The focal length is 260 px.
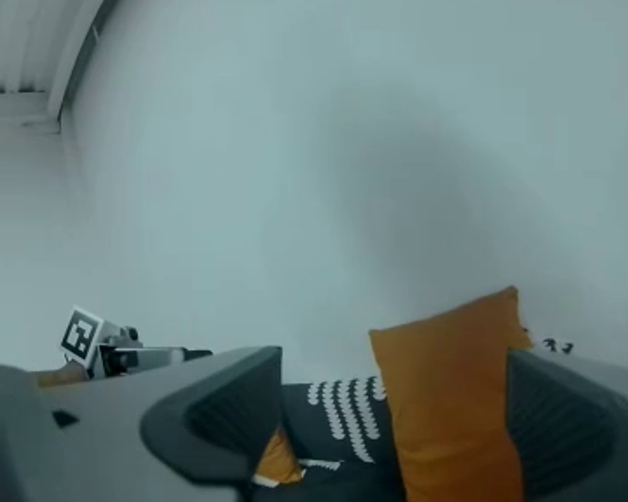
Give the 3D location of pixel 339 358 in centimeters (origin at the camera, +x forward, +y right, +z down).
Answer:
(80.2, 6.8, 33.4)

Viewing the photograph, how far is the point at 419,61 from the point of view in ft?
1.415

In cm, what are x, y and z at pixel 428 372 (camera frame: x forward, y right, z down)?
(51.8, 23.6, 27.3)

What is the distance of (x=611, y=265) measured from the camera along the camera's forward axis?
1.097 feet

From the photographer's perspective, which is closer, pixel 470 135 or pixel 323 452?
pixel 470 135

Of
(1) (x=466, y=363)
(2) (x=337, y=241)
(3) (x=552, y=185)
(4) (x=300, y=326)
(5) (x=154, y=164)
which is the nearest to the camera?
(3) (x=552, y=185)

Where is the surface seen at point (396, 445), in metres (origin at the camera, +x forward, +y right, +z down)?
(0.568, 0.177, 0.495)

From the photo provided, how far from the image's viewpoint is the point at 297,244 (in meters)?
0.742

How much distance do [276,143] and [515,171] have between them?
583 mm

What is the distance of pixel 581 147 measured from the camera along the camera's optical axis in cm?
31.0

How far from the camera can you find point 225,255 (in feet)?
2.992

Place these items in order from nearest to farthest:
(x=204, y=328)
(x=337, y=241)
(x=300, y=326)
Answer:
1. (x=337, y=241)
2. (x=300, y=326)
3. (x=204, y=328)

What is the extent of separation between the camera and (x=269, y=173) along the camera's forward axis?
0.718m

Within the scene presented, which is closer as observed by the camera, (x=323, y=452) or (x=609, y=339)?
(x=609, y=339)

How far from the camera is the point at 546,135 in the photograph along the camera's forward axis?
34.4 centimetres

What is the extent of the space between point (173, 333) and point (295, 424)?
2.613ft

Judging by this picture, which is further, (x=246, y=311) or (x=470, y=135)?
(x=246, y=311)

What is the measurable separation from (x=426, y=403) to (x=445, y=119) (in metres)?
0.615

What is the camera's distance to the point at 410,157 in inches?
20.00

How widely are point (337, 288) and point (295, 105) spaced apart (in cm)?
48.9

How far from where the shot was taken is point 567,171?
341 millimetres

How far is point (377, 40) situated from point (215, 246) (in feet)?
2.590

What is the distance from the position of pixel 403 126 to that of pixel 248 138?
442mm
